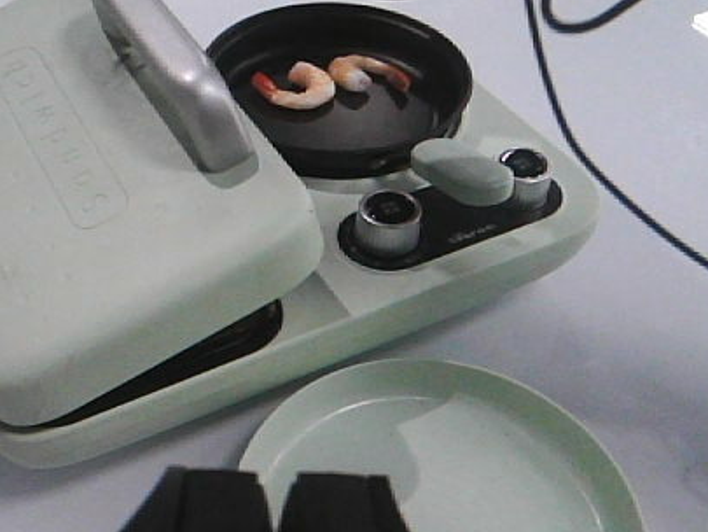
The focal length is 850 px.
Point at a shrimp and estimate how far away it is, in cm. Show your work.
Position in the image: (350, 70)
Opposite edges: (329, 73), (408, 73)
Span in pixels = 408 - 329 = 79 px
Physical span ~ 5.1 cm
Depth = focal length * physical span / span in pixels = 850 * 5.1 / 79 = 54.9 cm
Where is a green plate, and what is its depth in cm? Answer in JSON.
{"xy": [520, 510], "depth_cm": 40.4}
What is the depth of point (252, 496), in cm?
10.6
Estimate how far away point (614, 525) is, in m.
0.393
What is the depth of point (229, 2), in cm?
73.2
